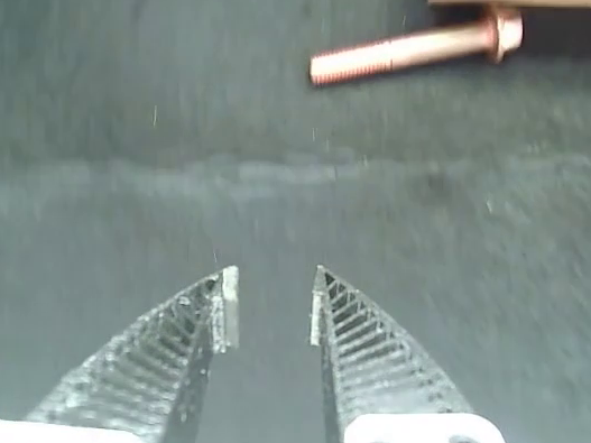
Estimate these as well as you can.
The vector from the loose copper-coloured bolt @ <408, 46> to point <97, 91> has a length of 11.9 cm.
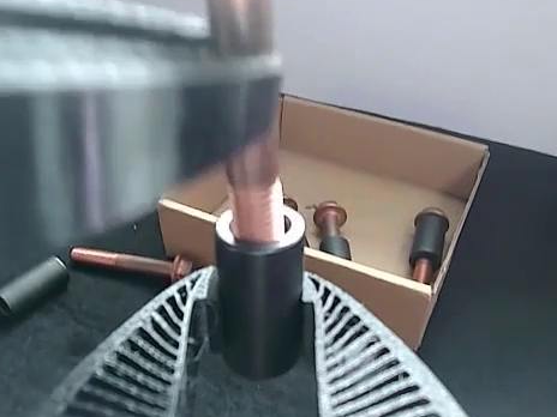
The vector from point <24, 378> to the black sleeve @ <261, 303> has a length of 19.9 cm.
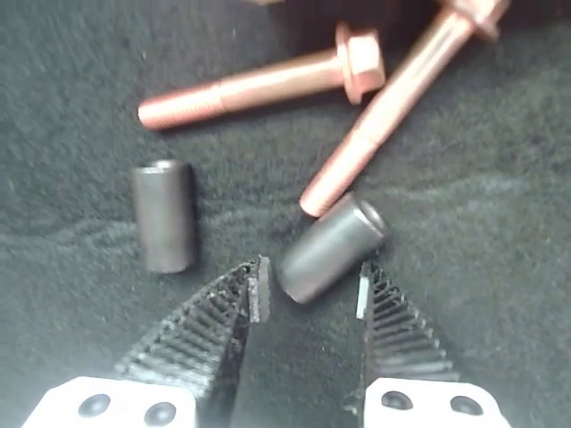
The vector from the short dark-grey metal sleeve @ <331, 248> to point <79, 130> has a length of 9.8 cm.
